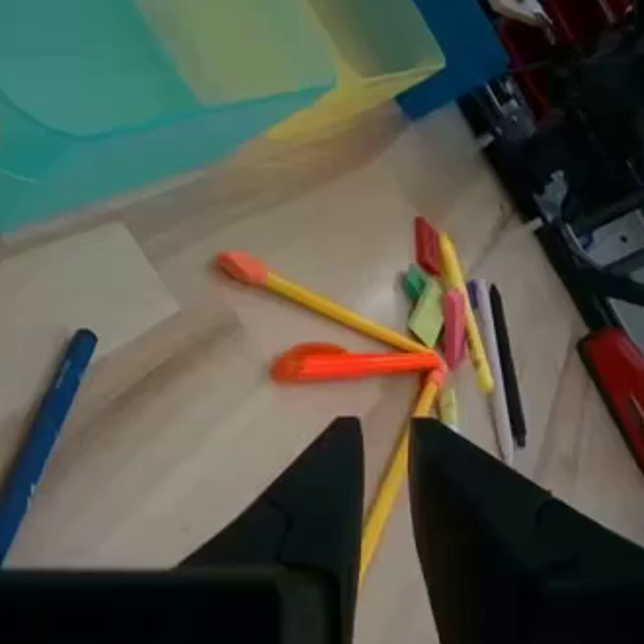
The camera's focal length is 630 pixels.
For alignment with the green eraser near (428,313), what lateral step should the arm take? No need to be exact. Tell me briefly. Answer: 5 centimetres right, approximately.
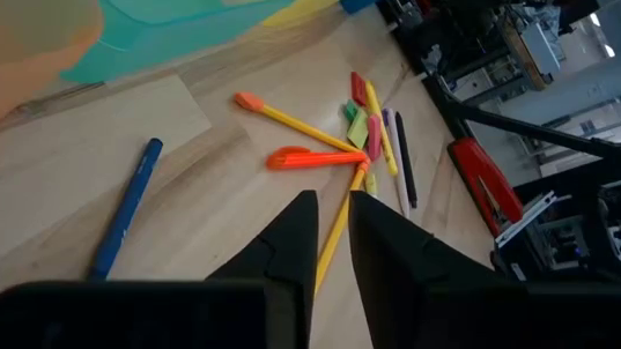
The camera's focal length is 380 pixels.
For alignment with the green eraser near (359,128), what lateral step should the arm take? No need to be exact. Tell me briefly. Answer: 5 centimetres right, approximately.
